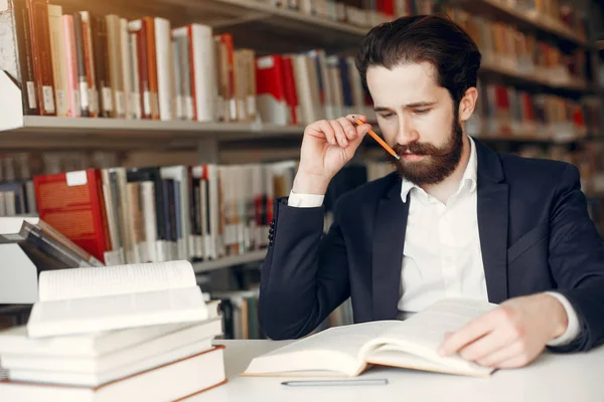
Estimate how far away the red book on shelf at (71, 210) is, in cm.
168.0
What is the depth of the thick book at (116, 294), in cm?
91.3
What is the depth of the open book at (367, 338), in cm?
97.6
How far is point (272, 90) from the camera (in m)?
2.336
